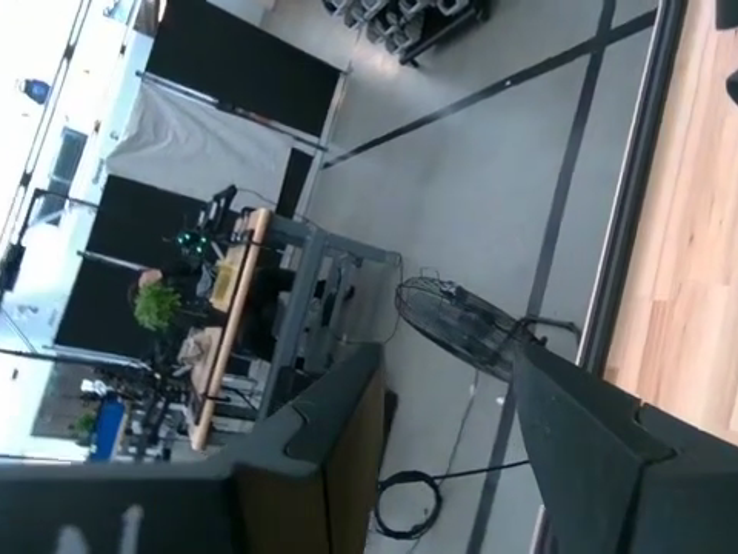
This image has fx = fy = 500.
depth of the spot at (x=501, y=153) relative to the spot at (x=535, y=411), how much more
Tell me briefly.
About 226cm further away.

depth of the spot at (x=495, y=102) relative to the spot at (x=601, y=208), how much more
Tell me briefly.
About 83cm further away.

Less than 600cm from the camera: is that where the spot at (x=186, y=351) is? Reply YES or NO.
YES

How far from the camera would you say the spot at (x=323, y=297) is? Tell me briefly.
314cm.

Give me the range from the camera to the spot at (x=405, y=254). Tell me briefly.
Approximately 294cm.

